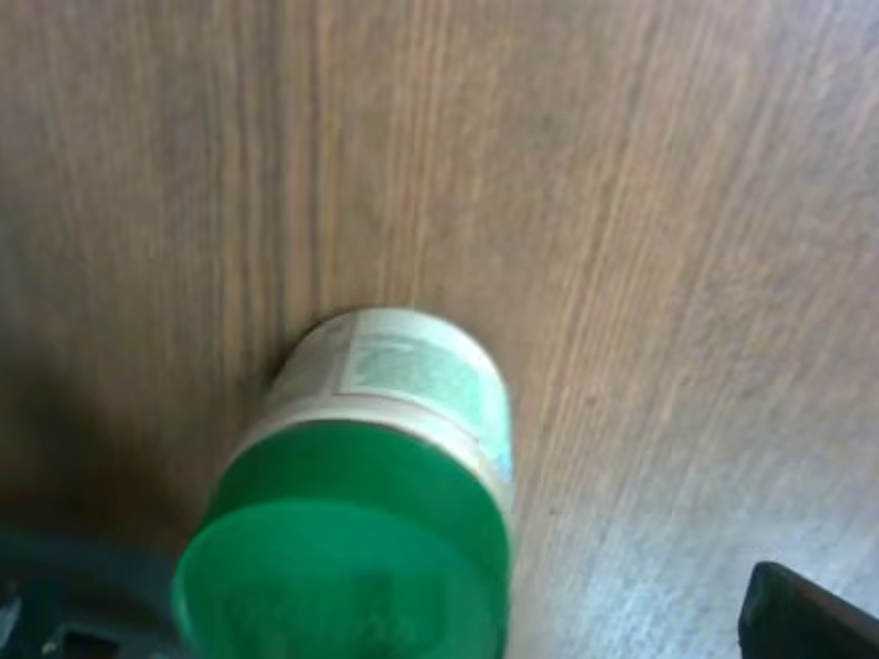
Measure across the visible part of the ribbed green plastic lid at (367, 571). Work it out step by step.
Real size ≈ 6.2 cm
Opposite edges: (178, 571), (507, 571)
Apparent size = 507 − 178 = 329 px
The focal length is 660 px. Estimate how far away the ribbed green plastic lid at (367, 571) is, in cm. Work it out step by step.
Depth = focal length × real size / apparent size = 660 × 6.2 / 329 = 12.4 cm
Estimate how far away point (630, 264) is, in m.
0.169
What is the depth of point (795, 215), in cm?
15.8
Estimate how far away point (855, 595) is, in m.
0.214
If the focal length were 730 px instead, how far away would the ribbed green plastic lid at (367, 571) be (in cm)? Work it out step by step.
Depth = focal length × real size / apparent size = 730 × 6.2 / 329 = 13.8 cm
